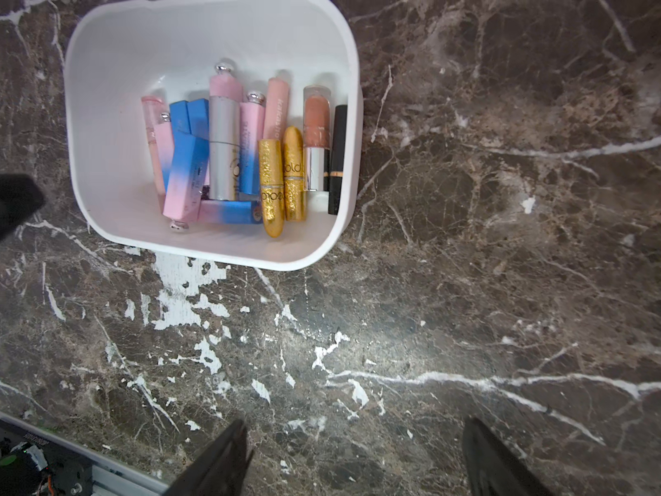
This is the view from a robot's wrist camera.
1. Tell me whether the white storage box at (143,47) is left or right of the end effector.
Left.
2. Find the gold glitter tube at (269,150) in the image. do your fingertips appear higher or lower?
Lower.
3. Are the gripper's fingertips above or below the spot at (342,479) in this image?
Above.
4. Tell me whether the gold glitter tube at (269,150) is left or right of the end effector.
Left.
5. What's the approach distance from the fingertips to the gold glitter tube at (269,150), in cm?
16.9 centimetres.
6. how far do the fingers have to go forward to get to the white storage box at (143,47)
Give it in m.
0.205 metres.
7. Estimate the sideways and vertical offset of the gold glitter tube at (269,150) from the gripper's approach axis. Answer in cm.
6.9 centimetres to the left and 5.4 centimetres up.
